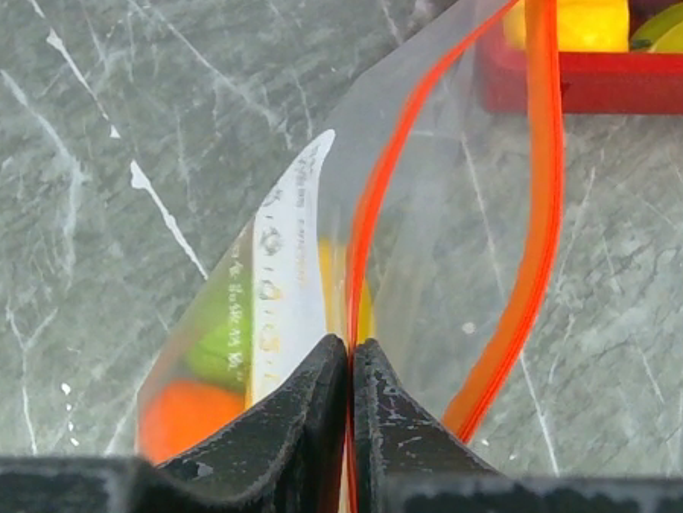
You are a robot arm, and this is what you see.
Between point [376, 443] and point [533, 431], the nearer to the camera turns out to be point [376, 443].
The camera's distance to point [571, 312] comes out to 40.4 cm.
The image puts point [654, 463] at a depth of 37.5 cm.
